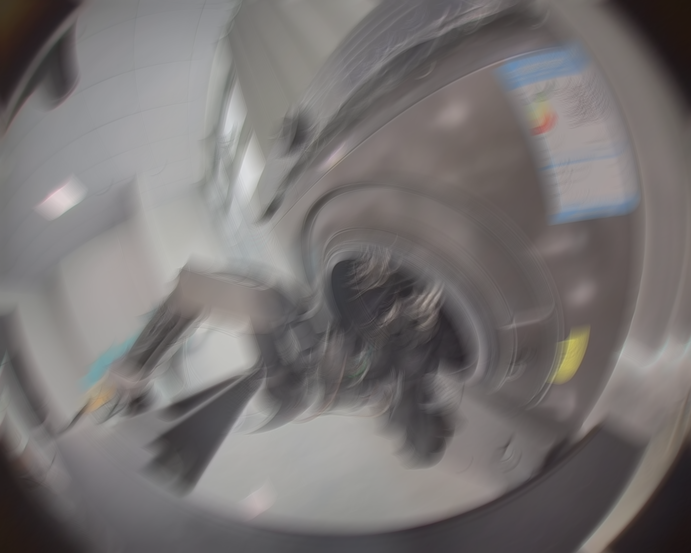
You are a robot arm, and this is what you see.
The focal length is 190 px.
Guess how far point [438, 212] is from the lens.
~14.2 cm
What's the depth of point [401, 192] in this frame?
~15.7 cm
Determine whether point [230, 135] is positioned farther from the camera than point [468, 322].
Yes
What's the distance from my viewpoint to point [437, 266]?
~17.0 cm
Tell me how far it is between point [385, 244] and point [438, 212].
~7.2 cm
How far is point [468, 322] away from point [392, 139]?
~18.5 cm
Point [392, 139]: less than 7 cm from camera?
No
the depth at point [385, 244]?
~20.3 cm
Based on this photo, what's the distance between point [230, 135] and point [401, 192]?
~255.6 cm
